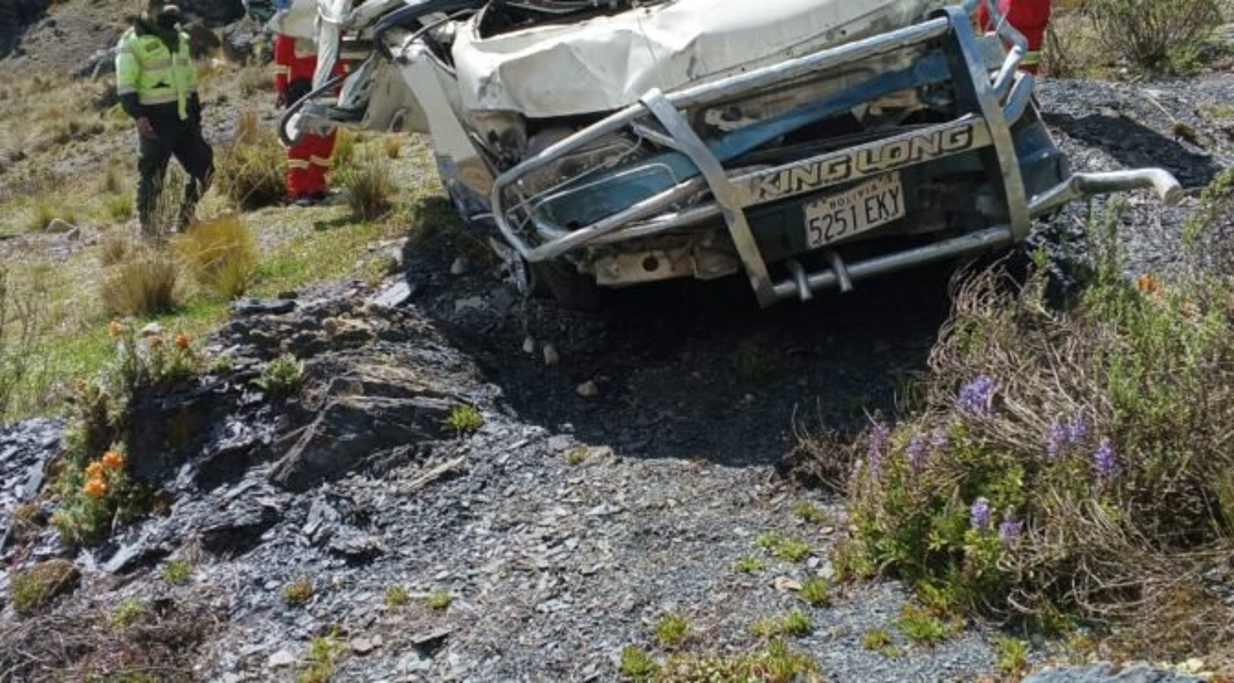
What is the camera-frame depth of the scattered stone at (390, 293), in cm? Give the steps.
Edge pixels: (375, 305), (412, 286)
Real span across the view ≈ 19.7 cm
Apparent span = sqrt((412 - 375)^2 + (305 - 286)^2) = 42 px
Focal length ≈ 1400 px
Depth = focal length * real span / apparent span = 1400 * 19.7 / 42 = 656.7 cm
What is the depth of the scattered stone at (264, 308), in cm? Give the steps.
Edge pixels: (232, 308), (297, 305)
Real span across the view ≈ 27.9 cm
Apparent span = sqrt((297 - 232)^2 + (308 - 305)^2) = 65 px
Depth = focal length * real span / apparent span = 1400 * 27.9 / 65 = 600.9 cm
